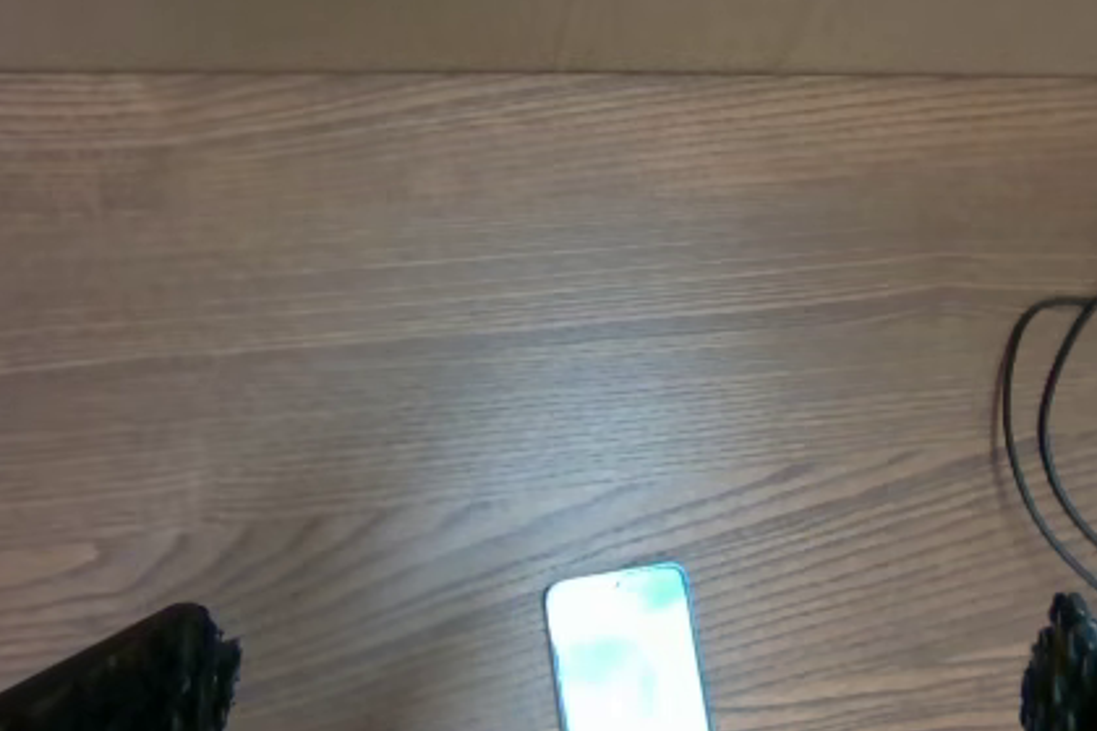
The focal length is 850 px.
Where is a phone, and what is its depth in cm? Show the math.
Location: (617, 614)
Endpoints: (563, 714), (702, 690)
Size in the image = √((702 - 563)² + (714 - 690)²) = 141 px
Real size ≈ 7.3 cm
Distance = focal length × real size / size in the image = 850 × 7.3 / 141 = 44.0 cm
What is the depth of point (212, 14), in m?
0.44
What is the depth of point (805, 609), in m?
0.47
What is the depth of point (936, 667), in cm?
48.2
